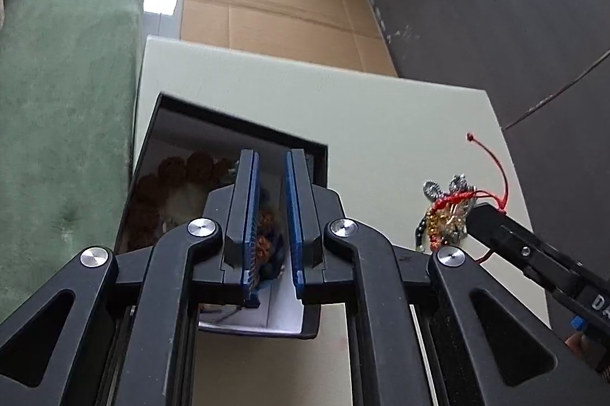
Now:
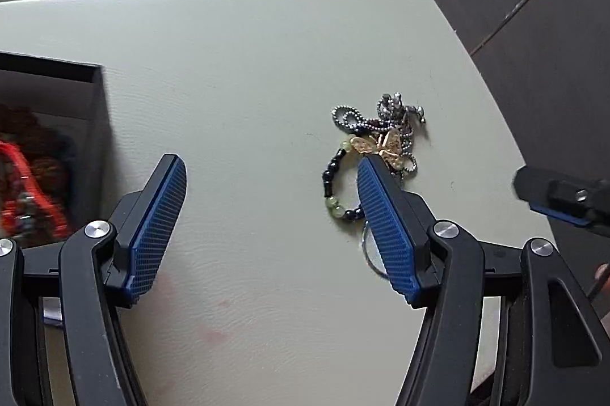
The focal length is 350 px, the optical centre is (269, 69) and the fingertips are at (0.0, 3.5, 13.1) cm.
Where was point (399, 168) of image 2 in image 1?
[461, 230]
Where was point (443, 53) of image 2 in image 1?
[492, 145]
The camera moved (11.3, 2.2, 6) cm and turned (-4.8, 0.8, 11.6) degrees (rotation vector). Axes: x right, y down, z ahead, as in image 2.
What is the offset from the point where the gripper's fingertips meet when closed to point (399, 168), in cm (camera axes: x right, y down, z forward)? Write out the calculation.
In image 1: (461, 230)
Lens distortion: too large to triangulate
Depth by eye ~ 22.0 cm
Right of the camera ~ 8.8 cm
Down from the camera ~ 6.7 cm
Offset = (right, down, depth) - fingertips = (8.8, 6.7, 22.0) - (0.0, 3.5, 13.1) = (8.8, 3.2, 8.9) cm
Between the fingers? no
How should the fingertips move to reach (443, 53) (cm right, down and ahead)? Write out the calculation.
In image 1: (492, 145)
Lens distortion: too large to triangulate
Depth by eye ~ 31.4 cm
Right of the camera ~ 17.1 cm
Down from the camera ~ -1.6 cm
Offset = (right, down, depth) - fingertips = (17.1, -1.6, 31.4) - (0.0, 3.5, 13.1) = (17.1, -5.1, 18.3) cm
Between the fingers? no
